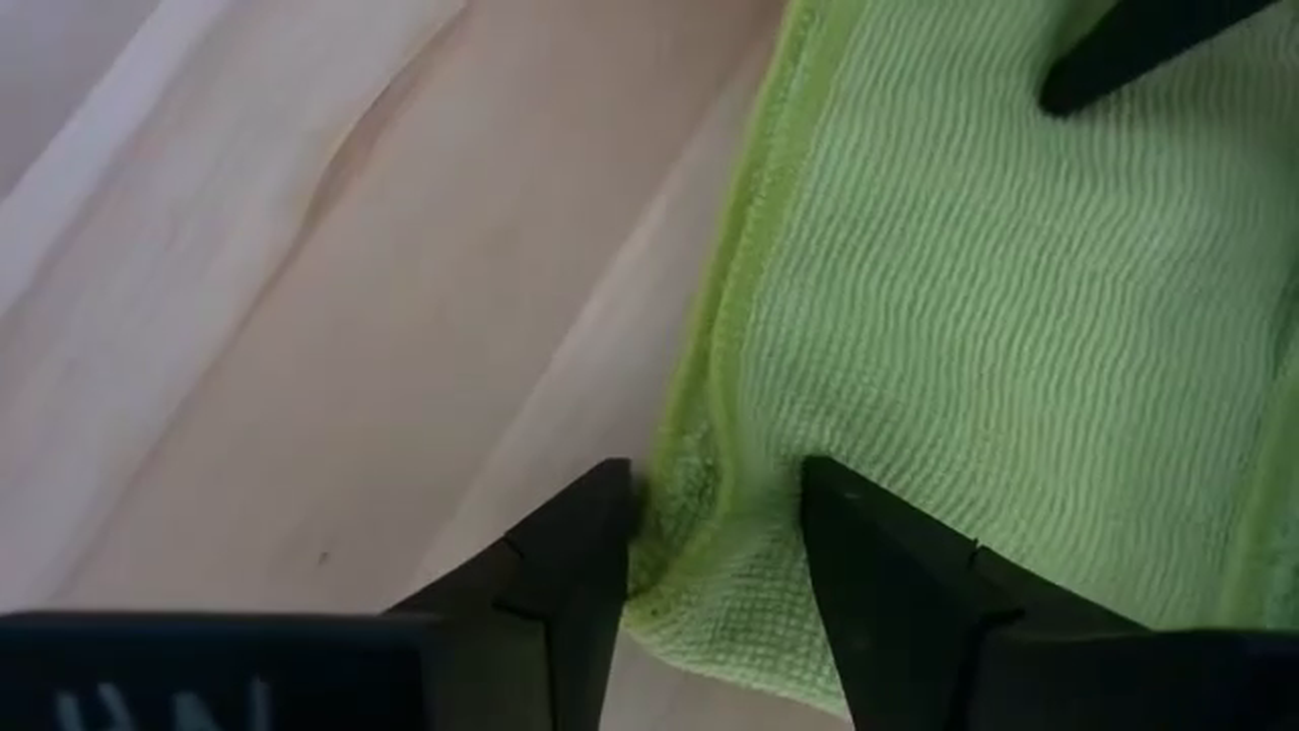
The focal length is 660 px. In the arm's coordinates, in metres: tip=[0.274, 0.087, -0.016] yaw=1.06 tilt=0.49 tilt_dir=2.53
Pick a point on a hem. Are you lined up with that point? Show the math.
Hem: pixel (715, 539)
Going straight down, the gripper lands at: (715, 486)
Gap right in the picture ≈ 0.000 m
Gap up in the picture ≈ -0.008 m
Picture right, in the arm's axes = (cos(yaw), sin(yaw)) = (cos(1.06), sin(1.06)) = (0.489, 0.872)
Picture up, in the arm's axes = (-sin(yaw), cos(yaw)) = (-0.872, 0.489)
Move = gap right × picture right + gap up × picture up = 0.000 × (0.489, 0.872) + (-0.008) × (-0.872, 0.489) = (0.007, -0.004) m
Target = tip + move = (0.274, 0.087) + (0.007, -0.004) = (0.281, 0.083) m
Distance to move = √(0.007² + (-0.004)²) = 0.008 m
Lined up (within 0.02 m)? 0.008 < 0.02, so yes
